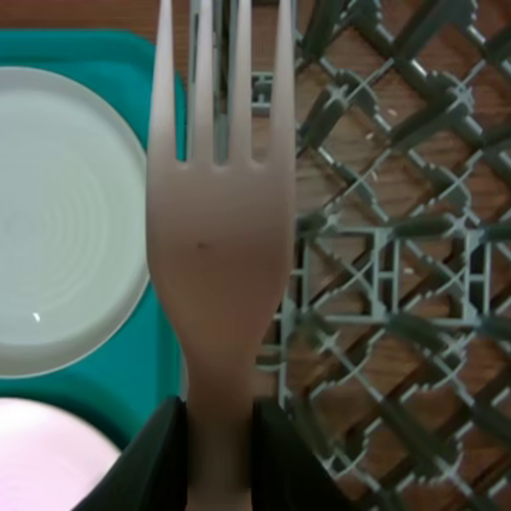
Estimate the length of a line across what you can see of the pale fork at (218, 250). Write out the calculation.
Physical size ~ 2.9 cm
Edges: (148, 250), (291, 250)
Size in the image = 291 - 148 = 143 px
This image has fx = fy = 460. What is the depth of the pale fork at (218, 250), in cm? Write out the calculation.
Depth = focal length * physical size / size in the image = 460 * 2.9 / 143 = 9.3 cm
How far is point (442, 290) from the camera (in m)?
0.27
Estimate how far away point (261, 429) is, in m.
0.08
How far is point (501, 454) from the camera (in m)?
0.27
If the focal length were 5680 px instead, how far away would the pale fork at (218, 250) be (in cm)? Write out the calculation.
Depth = focal length * physical size / size in the image = 5680 * 2.9 / 143 = 115.2 cm
